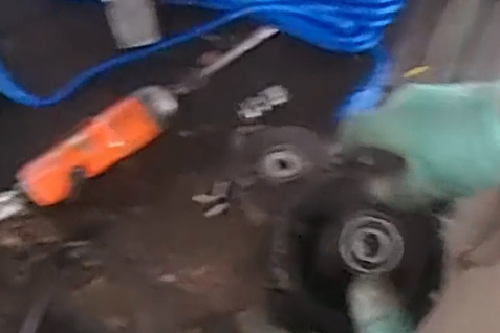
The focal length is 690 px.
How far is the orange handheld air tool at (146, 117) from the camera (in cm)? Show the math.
Opposite edges: (24, 196), (273, 28)
True size across the line of sight ~ 26.7 cm
Size in the image = sqrt((273 - 24)**2 + (196 - 28)**2) = 300 px
Distance = focal length * true size / size in the image = 690 * 26.7 / 300 = 61.4 cm
